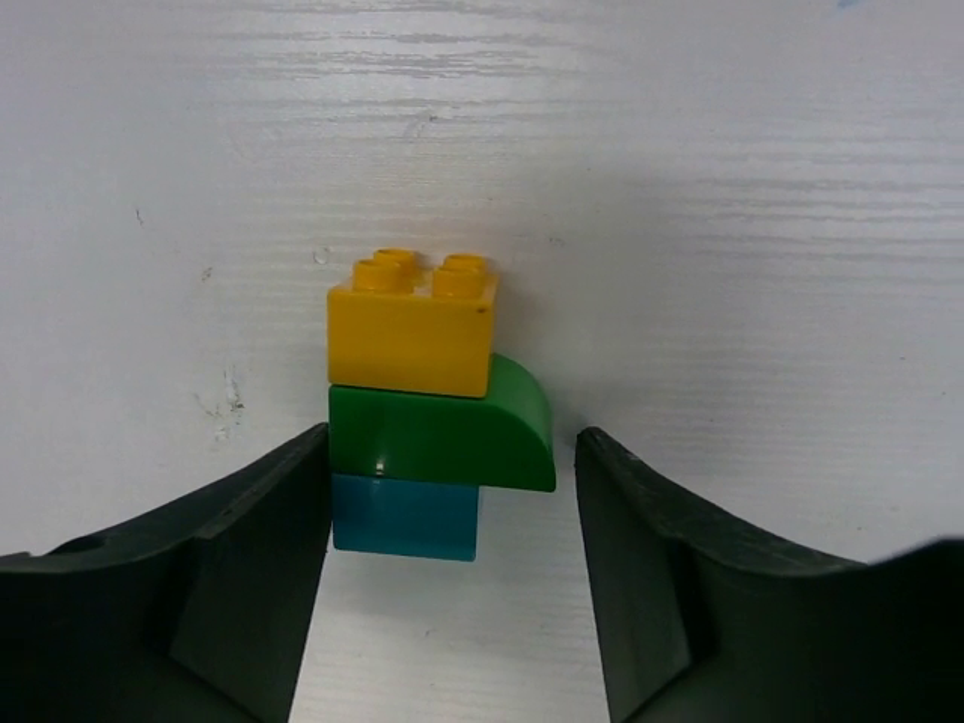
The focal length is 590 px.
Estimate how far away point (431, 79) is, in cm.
12.5
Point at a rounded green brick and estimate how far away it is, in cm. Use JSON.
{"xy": [443, 434], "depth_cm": 11.7}
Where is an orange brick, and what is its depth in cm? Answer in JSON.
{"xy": [414, 324], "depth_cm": 11.0}
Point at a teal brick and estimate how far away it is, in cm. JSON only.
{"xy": [404, 517], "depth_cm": 12.5}
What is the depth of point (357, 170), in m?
0.132
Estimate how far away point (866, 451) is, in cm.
14.3
